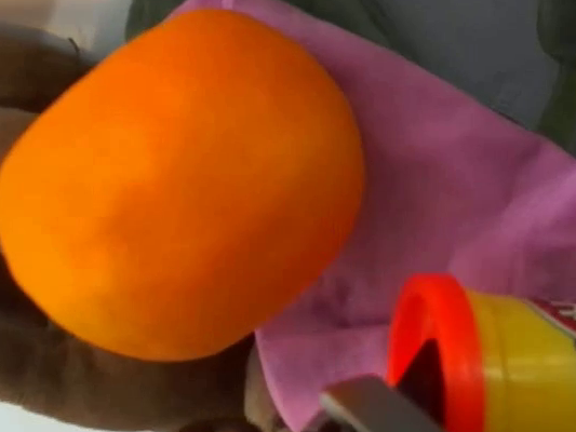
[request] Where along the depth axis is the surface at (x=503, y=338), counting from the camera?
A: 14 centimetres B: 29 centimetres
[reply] A
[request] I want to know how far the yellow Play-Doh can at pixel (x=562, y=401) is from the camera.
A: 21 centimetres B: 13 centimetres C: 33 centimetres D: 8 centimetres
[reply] B
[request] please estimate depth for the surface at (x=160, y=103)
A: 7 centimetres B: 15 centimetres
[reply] B
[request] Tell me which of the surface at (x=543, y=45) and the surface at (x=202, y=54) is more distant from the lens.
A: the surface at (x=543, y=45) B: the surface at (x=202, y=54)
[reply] A
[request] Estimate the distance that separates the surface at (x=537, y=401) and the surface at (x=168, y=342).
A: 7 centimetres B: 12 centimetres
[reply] A
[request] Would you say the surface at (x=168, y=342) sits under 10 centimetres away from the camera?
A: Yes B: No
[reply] B
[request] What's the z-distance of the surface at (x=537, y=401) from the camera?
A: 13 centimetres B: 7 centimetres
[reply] A
